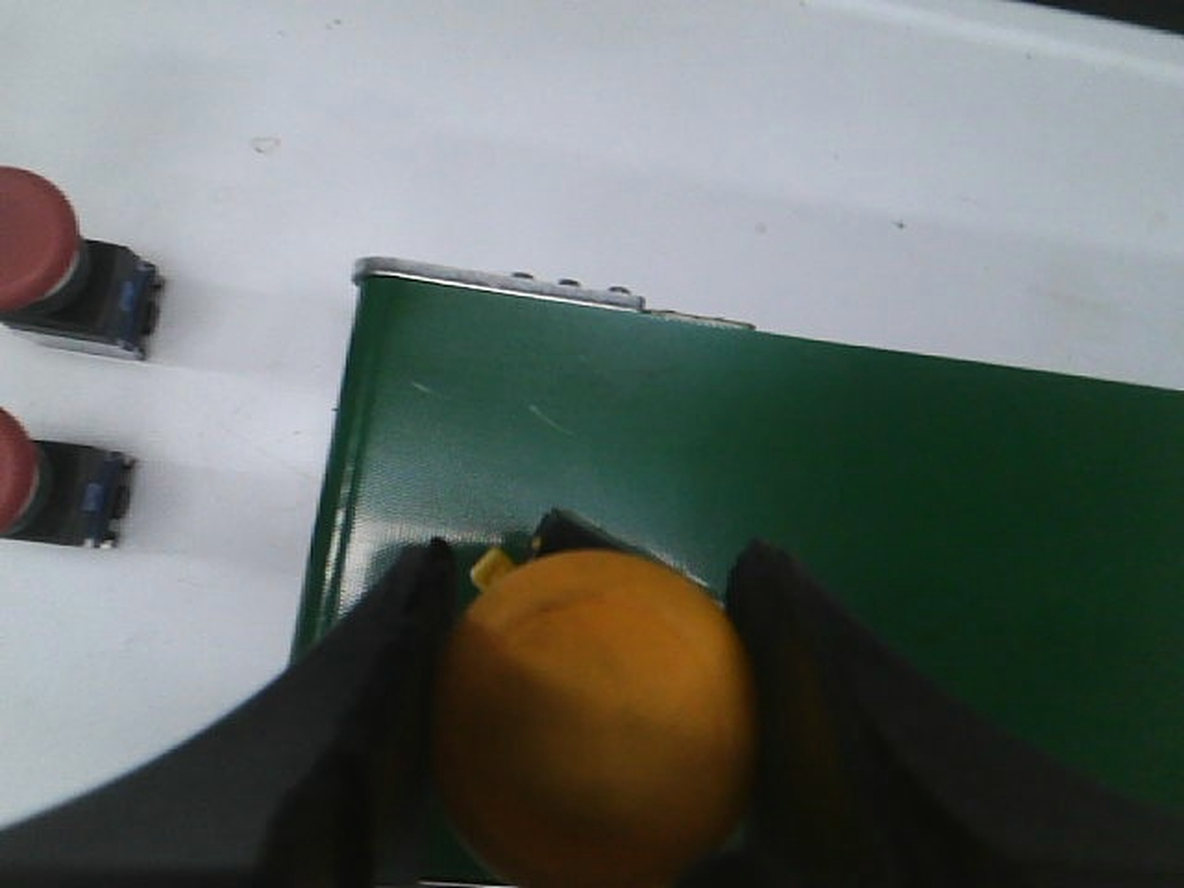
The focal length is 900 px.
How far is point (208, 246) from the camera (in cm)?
31.0
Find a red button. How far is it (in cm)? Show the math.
Position in the image: (39, 222)
Edges: (39, 176), (39, 298)
Span in the image = 298 - 176 = 122 px
Actual span ≈ 3.1 cm
Distance from the camera = focal length · actual span / span in the image = 900 · 3.1 / 122 = 22.9 cm
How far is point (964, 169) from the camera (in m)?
0.357
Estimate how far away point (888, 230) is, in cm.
34.7
